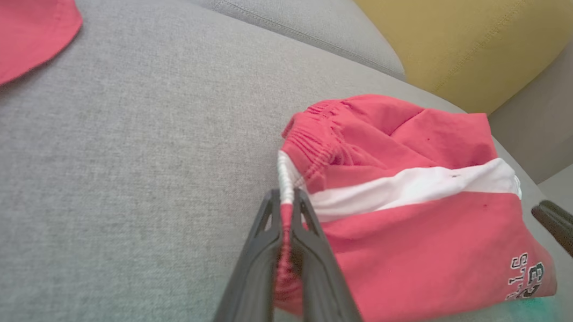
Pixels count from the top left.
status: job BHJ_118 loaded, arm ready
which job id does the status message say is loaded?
the loaded job is BHJ_118.

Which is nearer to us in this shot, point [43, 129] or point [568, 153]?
Point [43, 129], by the look of it.

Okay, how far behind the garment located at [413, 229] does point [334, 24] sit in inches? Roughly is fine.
18 in.

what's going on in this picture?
a dark gripper is holding a crumpled pinkish-red piece of clothing with a white band on a grey sofa, with a yellow cushion behind it.

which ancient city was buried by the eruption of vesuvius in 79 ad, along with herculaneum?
pompeii

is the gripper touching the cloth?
yes, it's pinching it

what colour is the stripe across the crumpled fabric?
white

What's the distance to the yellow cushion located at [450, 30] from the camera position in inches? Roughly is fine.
The yellow cushion located at [450, 30] sits about 27 in away.

